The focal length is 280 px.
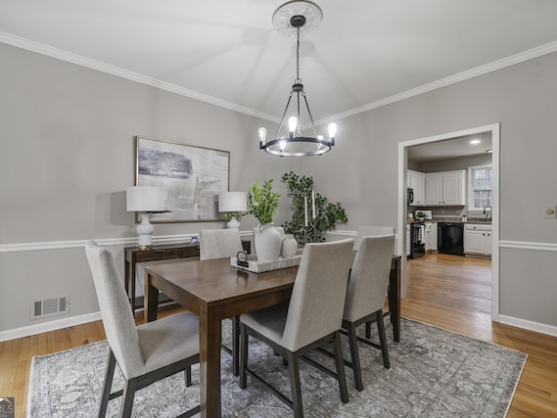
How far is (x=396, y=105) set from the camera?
376cm

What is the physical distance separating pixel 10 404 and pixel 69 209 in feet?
5.47

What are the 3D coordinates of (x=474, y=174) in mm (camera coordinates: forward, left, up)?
(7583, -5071, 891)

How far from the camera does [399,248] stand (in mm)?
3656

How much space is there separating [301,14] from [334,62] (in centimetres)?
89

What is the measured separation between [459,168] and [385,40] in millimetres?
6562

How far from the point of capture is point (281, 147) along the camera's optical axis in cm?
283

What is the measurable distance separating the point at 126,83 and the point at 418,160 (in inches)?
294

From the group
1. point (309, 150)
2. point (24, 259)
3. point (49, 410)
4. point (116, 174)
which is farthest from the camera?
point (309, 150)

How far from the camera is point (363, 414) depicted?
1.61 meters

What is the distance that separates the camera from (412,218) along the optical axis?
25.2 ft

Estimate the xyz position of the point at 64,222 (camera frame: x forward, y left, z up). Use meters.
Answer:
(2.64, 2.09, -0.13)

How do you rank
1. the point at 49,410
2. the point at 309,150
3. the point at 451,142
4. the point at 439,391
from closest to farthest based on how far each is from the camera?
the point at 49,410 < the point at 439,391 < the point at 309,150 < the point at 451,142

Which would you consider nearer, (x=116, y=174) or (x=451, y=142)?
(x=116, y=174)

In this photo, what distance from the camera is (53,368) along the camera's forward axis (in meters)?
1.93

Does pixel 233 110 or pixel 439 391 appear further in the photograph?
pixel 233 110

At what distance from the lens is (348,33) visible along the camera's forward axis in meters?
2.41

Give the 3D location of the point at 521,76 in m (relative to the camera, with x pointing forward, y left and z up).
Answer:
(2.88, -2.37, 1.29)

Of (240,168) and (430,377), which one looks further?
(240,168)

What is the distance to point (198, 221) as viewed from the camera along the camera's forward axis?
3592mm

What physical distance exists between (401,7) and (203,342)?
257 centimetres

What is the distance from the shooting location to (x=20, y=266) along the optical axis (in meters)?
2.43

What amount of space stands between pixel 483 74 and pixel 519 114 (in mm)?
563
